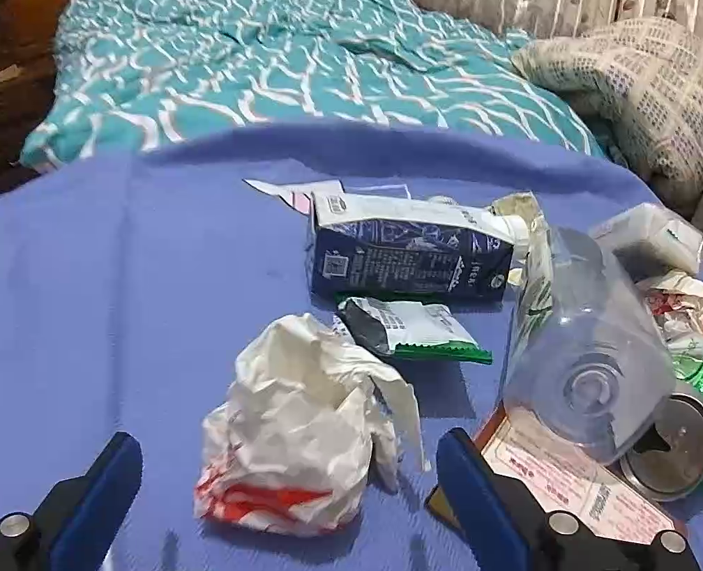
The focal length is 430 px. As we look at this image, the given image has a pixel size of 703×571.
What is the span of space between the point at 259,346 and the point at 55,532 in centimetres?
7.5

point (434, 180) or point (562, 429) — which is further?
point (434, 180)

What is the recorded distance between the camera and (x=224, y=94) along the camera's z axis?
0.55 metres

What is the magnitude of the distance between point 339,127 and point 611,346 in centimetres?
32.2

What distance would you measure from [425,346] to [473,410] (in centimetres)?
5.2

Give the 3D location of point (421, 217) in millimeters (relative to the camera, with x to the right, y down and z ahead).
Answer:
(39, -37, 231)

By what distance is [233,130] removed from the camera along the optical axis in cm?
37.4

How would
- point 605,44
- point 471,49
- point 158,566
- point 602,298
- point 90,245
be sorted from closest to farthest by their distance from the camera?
1. point 158,566
2. point 602,298
3. point 90,245
4. point 605,44
5. point 471,49

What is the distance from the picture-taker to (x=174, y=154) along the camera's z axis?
1.187ft

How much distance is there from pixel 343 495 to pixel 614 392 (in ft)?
0.33

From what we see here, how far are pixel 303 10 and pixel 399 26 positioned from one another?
0.35 meters

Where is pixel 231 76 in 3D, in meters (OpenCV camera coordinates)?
(-0.198, -0.373, 0.669)

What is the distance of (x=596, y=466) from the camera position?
0.490 ft

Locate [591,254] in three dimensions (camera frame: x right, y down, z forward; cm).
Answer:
(12.7, -1.9, 20.0)

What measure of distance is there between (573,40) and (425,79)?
0.33m

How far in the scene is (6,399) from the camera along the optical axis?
152 millimetres

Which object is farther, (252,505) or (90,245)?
(90,245)

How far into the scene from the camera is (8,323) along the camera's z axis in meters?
0.19

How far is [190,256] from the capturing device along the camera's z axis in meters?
0.26

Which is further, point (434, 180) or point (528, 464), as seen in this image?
point (434, 180)

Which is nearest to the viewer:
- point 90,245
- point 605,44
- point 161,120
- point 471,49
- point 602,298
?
point 602,298

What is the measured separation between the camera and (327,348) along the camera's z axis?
0.432 feet

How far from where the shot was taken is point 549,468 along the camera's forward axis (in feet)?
0.48
